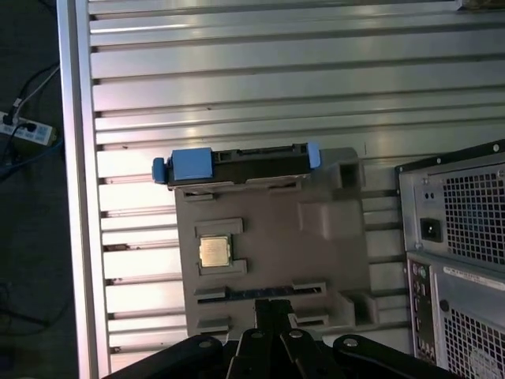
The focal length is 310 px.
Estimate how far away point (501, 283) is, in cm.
22.9
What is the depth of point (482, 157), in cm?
23.9
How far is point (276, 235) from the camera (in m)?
0.36
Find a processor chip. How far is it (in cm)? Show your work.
Location: (215, 248)
Edge pixels: (200, 251), (230, 251)
Size in pixels = 230 − 200 = 30 px
True size ≈ 3.3 cm
Distance = focal length × true size / size in pixels = 310 × 3.3 / 30 = 34.1 cm
